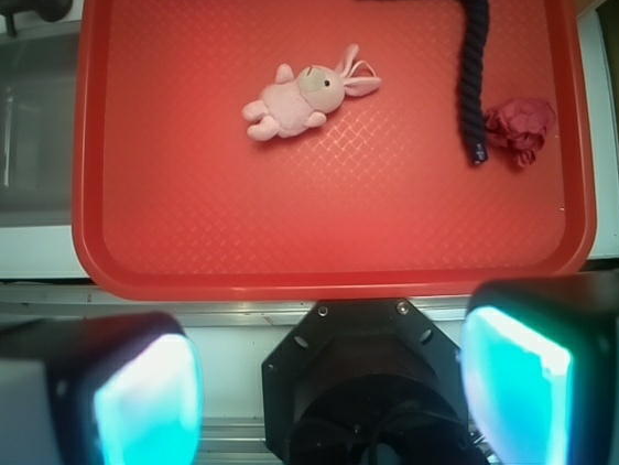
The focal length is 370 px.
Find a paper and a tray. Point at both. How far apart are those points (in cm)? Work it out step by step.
Paper: at (520, 131), depth ≈ 26.0 cm
Tray: at (277, 213), depth ≈ 29.0 cm
Gap in the image plane ≈ 19.1 cm
Depth gap = 29.0 - 26.0 = 3.0 cm
Total distance = sqrt(gap in the image plane^2 + depth gap^2) = sqrt(19.1^2 + 3.0^2) = 19.3 cm
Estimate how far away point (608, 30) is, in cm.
30.3
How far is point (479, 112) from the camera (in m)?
0.285
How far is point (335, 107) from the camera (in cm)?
27.4
